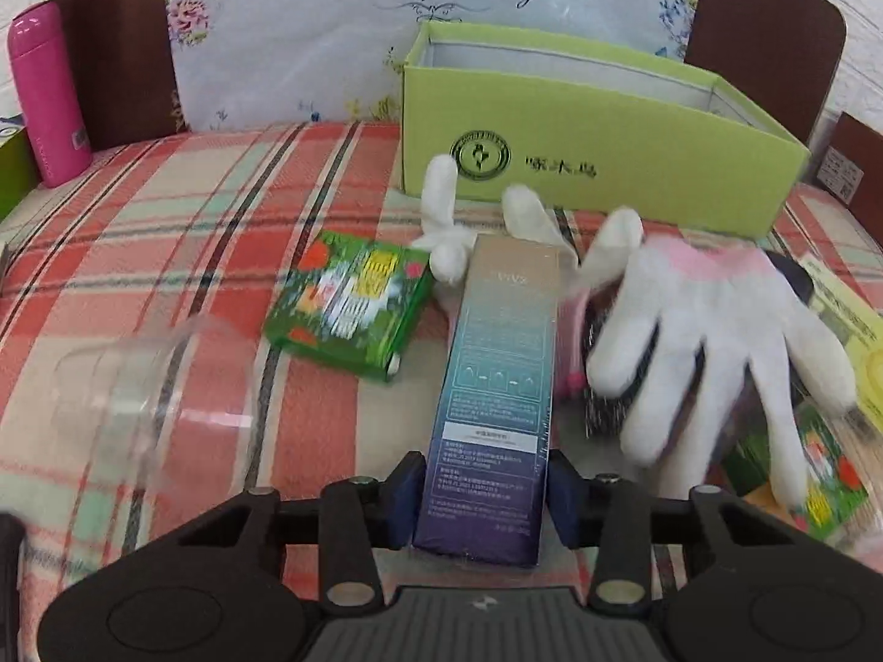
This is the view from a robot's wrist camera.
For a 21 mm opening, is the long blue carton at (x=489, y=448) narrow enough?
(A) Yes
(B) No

B

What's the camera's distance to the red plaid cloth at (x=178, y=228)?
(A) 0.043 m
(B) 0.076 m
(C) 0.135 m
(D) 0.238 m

D

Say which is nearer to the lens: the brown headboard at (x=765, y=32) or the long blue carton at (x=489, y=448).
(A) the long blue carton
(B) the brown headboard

A

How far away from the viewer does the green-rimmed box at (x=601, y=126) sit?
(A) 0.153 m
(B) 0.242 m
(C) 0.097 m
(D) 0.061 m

B

